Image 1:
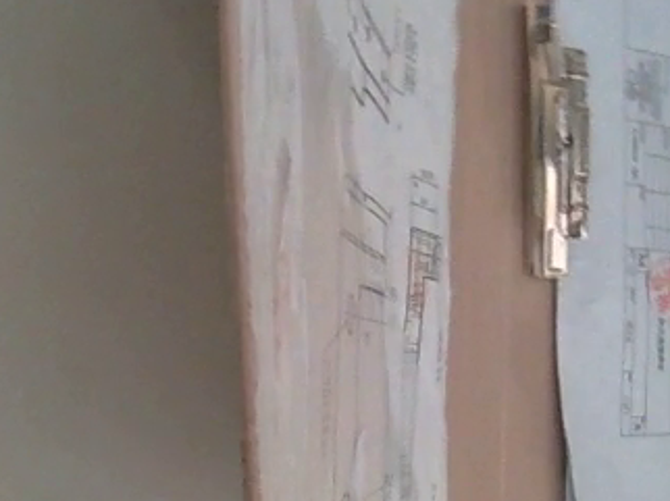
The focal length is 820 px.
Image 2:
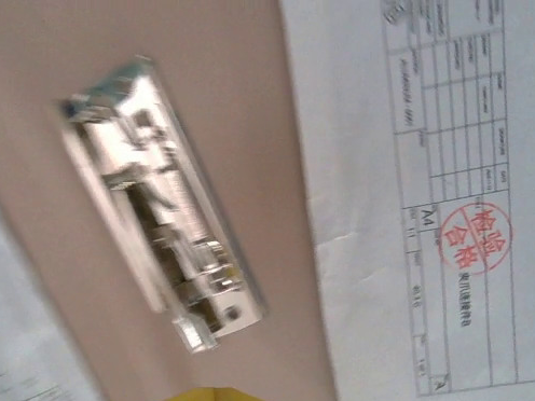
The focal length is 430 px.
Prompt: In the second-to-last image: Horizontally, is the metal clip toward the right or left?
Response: Right.

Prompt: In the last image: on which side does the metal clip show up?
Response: Left.

